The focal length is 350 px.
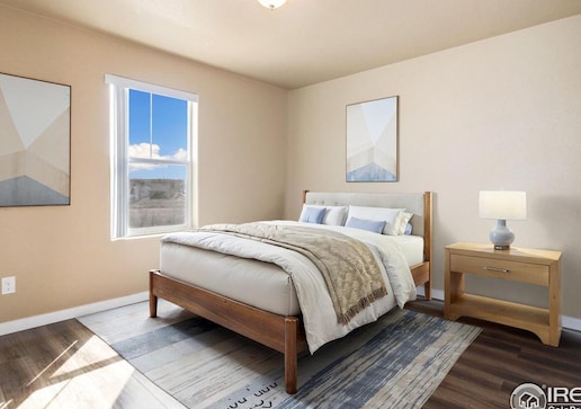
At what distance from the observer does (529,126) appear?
3038mm

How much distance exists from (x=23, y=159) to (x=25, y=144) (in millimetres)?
120

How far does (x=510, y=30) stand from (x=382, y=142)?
1540mm

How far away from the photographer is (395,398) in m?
1.89

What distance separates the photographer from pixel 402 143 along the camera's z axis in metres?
3.87

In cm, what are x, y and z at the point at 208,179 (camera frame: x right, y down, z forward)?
(-97, -30, 411)

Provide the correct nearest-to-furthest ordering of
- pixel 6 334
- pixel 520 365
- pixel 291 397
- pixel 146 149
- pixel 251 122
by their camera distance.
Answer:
pixel 291 397
pixel 520 365
pixel 6 334
pixel 146 149
pixel 251 122

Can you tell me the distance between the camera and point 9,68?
2.70 metres

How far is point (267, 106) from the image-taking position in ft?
15.7

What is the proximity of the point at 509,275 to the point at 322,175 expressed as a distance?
8.20 ft

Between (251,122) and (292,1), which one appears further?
(251,122)

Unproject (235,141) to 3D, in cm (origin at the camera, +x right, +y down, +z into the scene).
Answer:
(-70, -80, 440)

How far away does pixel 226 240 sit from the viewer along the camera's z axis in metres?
2.59

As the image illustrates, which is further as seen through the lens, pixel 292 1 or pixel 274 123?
pixel 274 123

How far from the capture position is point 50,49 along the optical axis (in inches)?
114

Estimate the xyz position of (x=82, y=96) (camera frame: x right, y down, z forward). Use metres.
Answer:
(-1.87, -0.97, 3.10)

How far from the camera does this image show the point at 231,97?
4.33m

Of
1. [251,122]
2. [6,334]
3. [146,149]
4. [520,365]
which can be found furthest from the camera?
[251,122]

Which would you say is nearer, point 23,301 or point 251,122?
point 23,301

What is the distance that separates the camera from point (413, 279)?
10.5ft

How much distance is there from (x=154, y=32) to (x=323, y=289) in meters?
2.70

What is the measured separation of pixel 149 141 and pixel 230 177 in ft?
3.50

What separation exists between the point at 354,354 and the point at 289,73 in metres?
3.29
